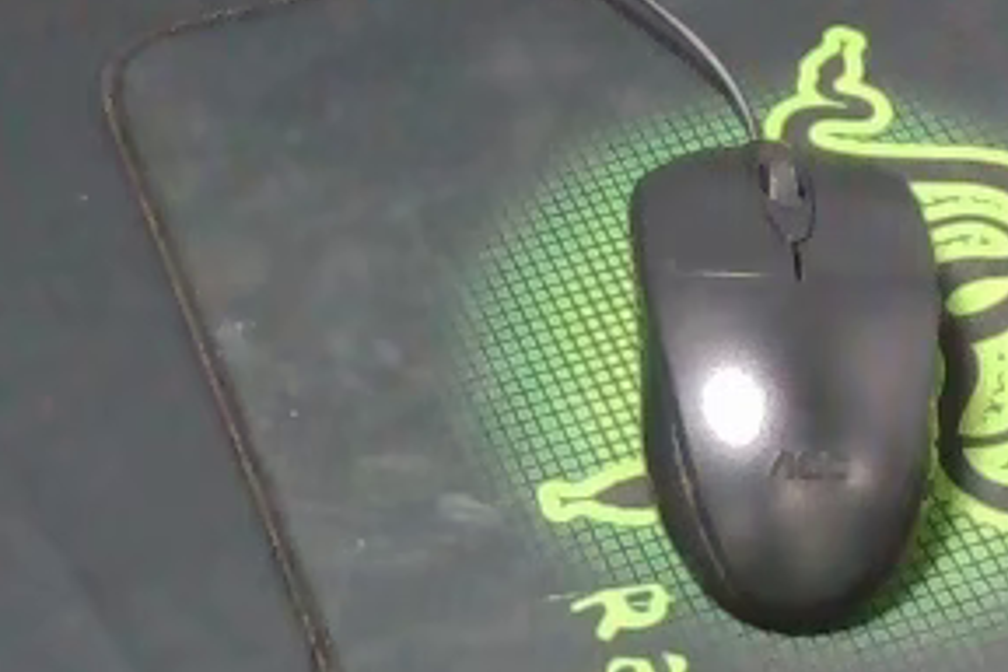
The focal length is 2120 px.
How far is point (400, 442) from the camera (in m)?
0.432
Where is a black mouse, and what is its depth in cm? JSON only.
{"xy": [782, 386], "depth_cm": 39.3}
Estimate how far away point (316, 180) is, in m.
0.471
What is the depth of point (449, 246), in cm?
45.8
